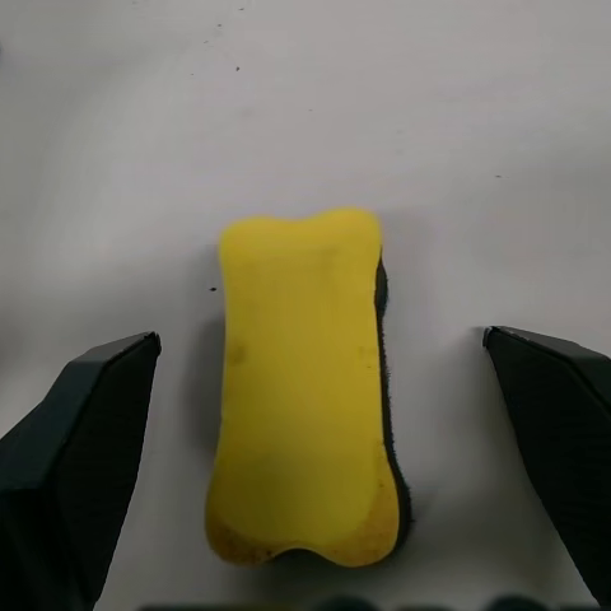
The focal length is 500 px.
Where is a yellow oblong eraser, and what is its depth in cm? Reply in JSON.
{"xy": [307, 477], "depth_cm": 8.5}
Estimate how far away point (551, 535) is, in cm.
8.7
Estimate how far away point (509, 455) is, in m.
0.10
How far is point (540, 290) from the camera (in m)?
0.11
